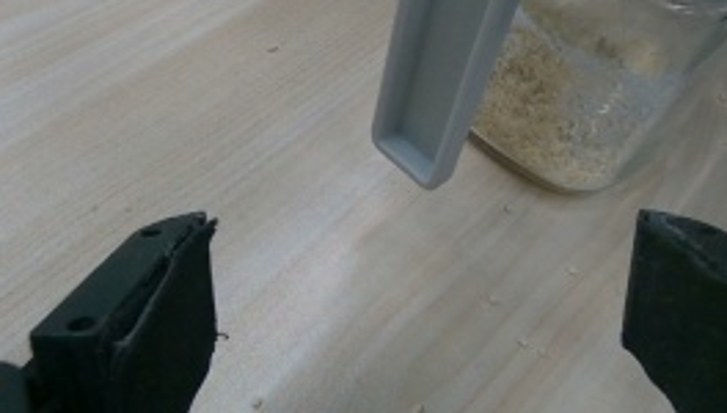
* **jar pixel:** (576,92)
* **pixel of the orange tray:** Not in this picture
